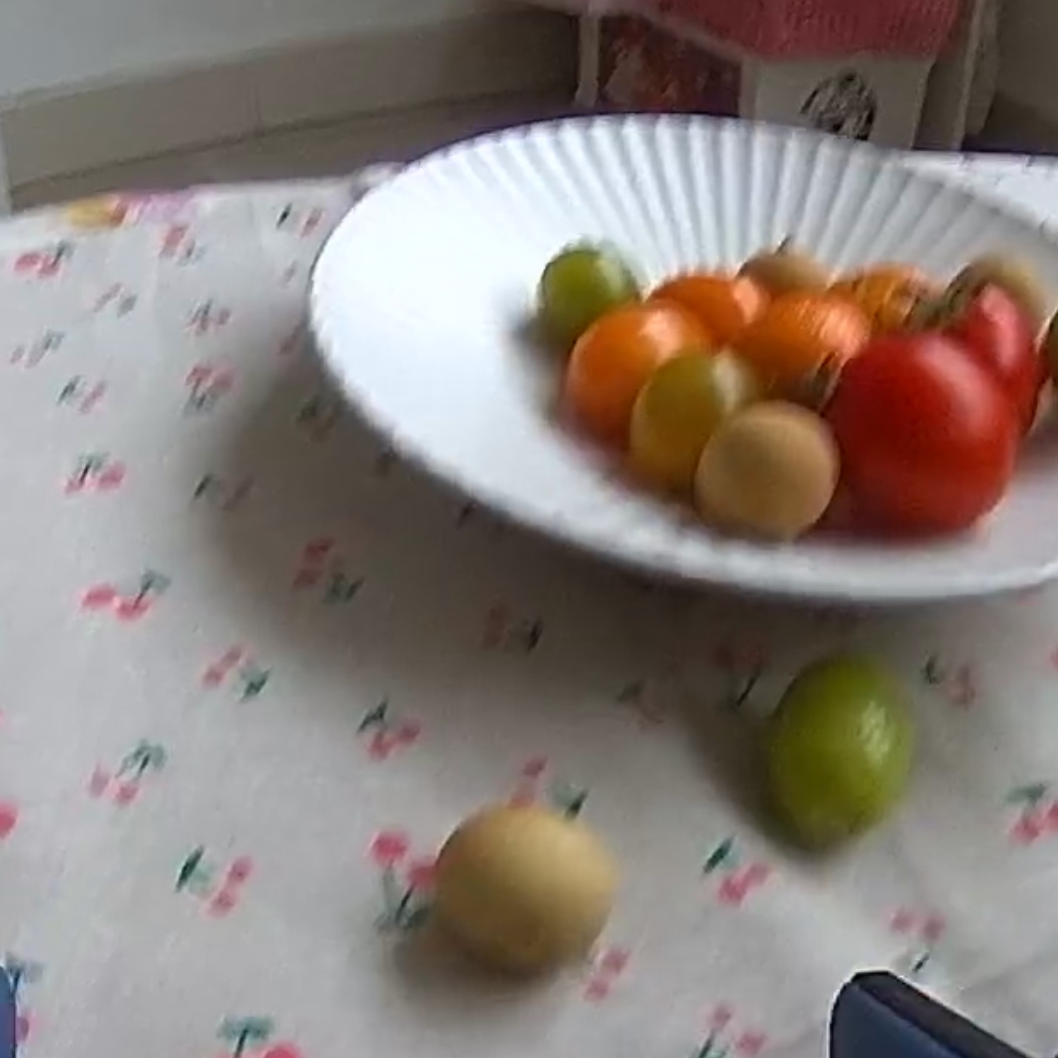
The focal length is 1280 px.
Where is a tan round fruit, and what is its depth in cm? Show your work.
Pixel: (763, 479)
Edges: (702, 456), (836, 483)
Apparent size = sqrt((836 - 702)^2 + (483 - 456)^2) = 137 px
True size: about 2.6 cm
Distance from the camera = focal length * true size / apparent size = 1280 * 2.6 / 137 = 24.3 cm
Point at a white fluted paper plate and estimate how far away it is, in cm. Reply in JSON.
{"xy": [429, 278], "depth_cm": 30.2}
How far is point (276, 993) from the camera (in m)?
0.196
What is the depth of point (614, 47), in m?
1.262
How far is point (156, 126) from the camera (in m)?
1.235
